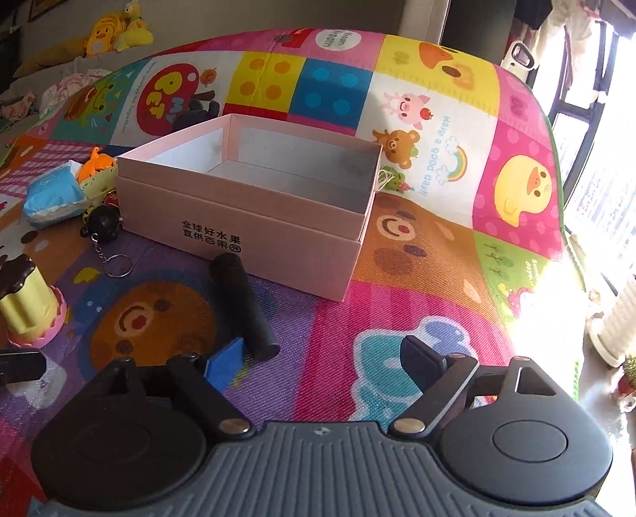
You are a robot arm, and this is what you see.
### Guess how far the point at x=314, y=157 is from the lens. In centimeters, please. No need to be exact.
Somewhere near 34 cm.

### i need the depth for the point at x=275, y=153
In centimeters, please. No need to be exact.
Roughly 35 cm from the viewpoint.

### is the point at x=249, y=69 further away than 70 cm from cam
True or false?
False

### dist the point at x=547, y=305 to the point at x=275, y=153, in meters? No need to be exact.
About 0.41 m, straight-line.

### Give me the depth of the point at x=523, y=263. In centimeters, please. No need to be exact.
About 36 cm.

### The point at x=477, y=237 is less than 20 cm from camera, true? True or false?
False

